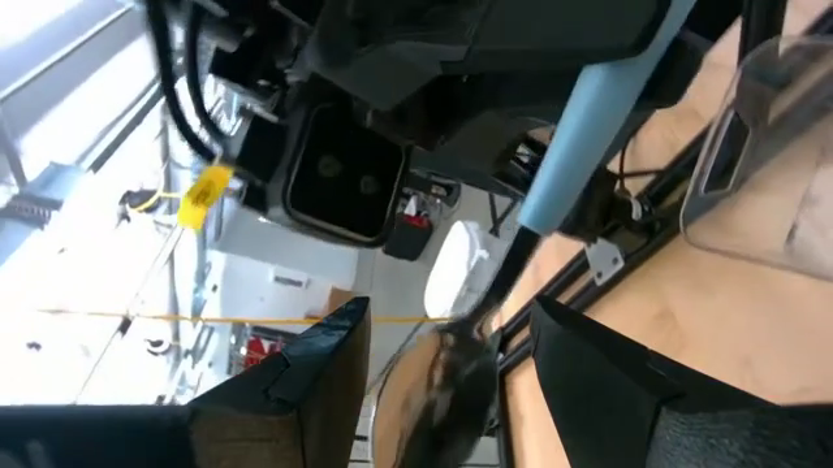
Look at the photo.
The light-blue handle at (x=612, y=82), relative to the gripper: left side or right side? Right.
